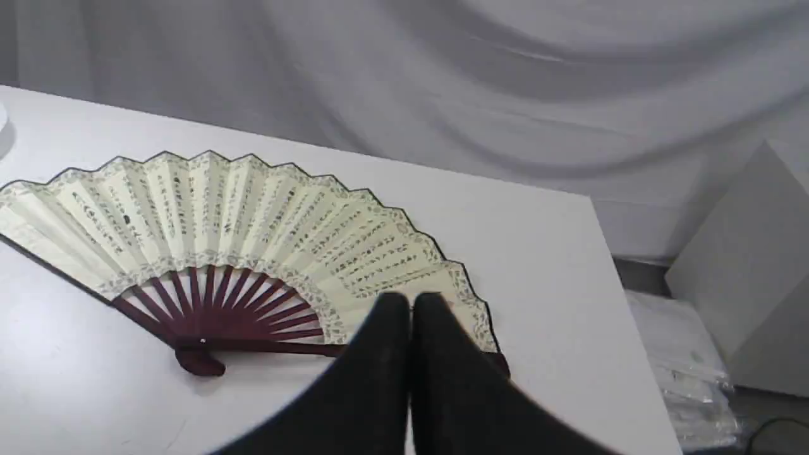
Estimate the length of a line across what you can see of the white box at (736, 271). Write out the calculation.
Physical span ≈ 57.1 cm
Edge pixels: (736, 178), (736, 384)
Span in pixels = 384 - 178 = 206 px
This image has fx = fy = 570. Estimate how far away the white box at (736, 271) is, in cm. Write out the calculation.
Distance from the camera = focal length * physical span / span in pixels = 570 * 57.1 / 206 = 158.0 cm
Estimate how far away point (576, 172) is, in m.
1.716
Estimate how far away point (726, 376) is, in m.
1.570
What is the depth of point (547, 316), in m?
0.678
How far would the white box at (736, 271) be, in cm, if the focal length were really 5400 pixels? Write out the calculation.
Distance from the camera = focal length * physical span / span in pixels = 5400 * 57.1 / 206 = 1496.8 cm
